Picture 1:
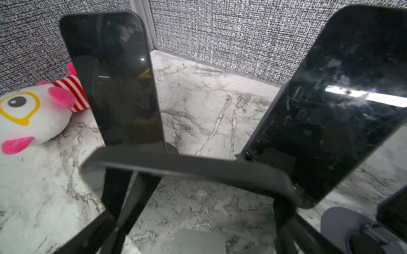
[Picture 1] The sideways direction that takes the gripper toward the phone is left.
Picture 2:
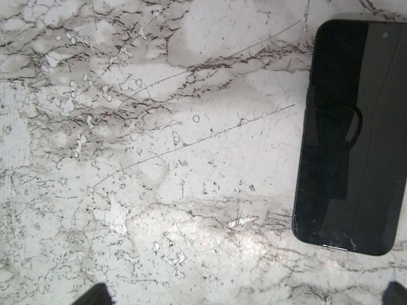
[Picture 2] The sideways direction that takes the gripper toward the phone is right.
